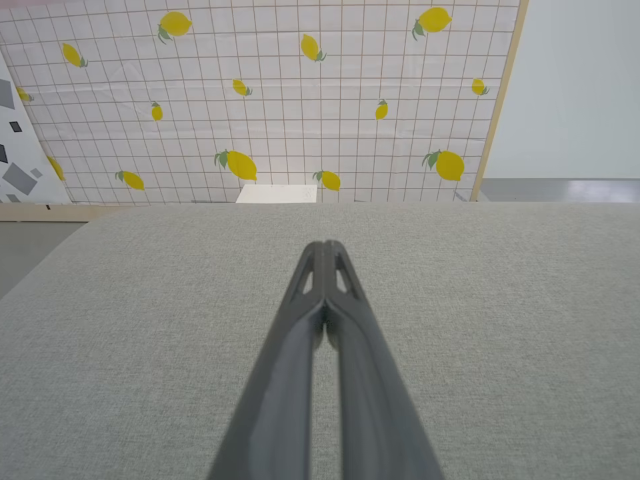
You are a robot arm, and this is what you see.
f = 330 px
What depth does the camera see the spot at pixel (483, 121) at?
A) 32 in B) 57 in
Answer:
A
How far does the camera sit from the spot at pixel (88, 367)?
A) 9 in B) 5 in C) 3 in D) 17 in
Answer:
A
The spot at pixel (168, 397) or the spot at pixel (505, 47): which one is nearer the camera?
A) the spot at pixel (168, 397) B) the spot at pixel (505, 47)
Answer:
A
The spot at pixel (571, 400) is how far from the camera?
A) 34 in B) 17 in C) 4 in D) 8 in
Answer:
D
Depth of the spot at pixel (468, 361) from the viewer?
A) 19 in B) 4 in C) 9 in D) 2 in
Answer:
C
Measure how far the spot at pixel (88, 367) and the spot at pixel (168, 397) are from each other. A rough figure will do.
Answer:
3 in
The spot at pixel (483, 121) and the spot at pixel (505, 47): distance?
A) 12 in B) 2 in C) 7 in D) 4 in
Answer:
C
